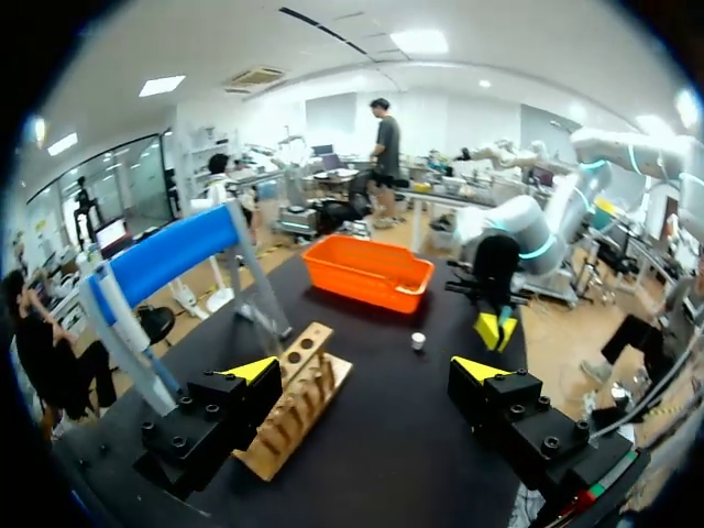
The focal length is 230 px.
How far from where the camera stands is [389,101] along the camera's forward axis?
4.064 meters

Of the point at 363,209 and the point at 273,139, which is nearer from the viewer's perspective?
the point at 363,209

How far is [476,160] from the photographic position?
1421mm

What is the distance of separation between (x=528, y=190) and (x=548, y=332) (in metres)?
3.504

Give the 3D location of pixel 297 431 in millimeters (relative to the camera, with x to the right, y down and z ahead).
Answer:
(-91, 218, 264)

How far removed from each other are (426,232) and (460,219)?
8.349 feet

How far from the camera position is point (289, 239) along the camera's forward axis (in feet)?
9.131

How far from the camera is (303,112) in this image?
16.238 ft

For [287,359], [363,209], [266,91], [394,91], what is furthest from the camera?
[394,91]

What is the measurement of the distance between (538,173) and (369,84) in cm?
387.8

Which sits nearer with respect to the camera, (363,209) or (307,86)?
(363,209)

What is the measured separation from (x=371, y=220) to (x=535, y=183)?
325.4 centimetres

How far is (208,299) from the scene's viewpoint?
1.751 metres

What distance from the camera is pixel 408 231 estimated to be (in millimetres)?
2971

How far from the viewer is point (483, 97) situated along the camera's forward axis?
10.516 feet

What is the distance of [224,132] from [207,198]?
368.4cm

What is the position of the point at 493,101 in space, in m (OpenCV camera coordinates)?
(2.625, -3.505, 3.170)

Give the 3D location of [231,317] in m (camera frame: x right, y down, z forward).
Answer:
(-0.308, 0.098, 0.481)

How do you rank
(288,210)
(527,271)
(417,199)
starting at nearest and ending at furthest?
1. (527,271)
2. (417,199)
3. (288,210)

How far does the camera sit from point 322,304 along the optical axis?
1.745ft

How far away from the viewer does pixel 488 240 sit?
0.929ft

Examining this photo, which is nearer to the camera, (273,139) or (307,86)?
(307,86)

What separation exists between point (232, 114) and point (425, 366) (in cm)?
556.4
